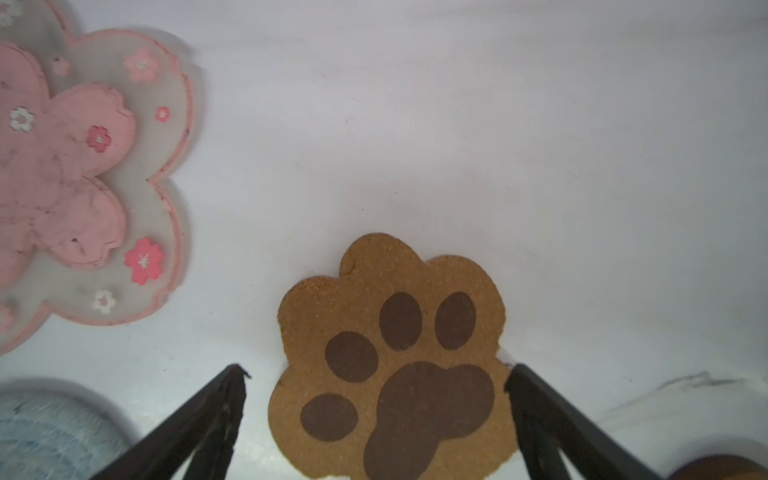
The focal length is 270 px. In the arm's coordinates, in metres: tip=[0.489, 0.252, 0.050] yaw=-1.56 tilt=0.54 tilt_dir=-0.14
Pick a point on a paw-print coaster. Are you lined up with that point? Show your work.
Paw-print coaster: at (390, 405)
Where the gripper would land: (365, 348)
Error right in the image ≈ 0.012 m
Error up in the image ≈ -0.024 m
Image right, in the arm's axes = (cos(yaw), sin(yaw)) = (cos(-1.56), sin(-1.56)) = (0.011, -1.000)
Image up, in the arm's axes = (-sin(yaw), cos(yaw)) = (1.000, 0.011)
Move = error right × image right + error up × image up = 0.012 × (0.011, -1.000) + (-0.024) × (1.000, 0.011) = (-0.024, -0.012) m
New position = tip + move = (0.489, 0.252) + (-0.024, -0.012) = (0.465, 0.240) m
Length of the move = √((-0.024)² + (-0.012)²) = 0.027 m
Lined up (within 0.02 m)? 0.027 ≥ 0.02, so no
